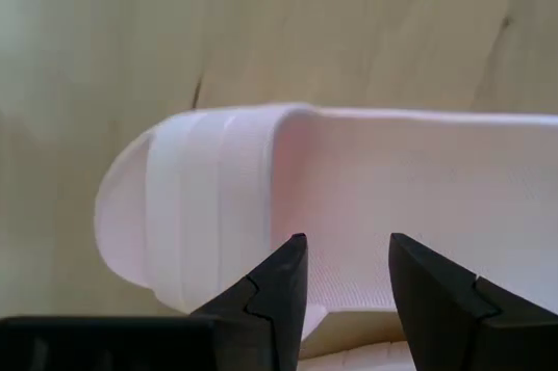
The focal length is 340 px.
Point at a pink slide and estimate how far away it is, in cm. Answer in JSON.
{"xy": [509, 187], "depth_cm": 14.8}
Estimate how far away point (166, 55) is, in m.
0.19
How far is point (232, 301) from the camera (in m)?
0.06
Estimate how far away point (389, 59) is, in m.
0.16
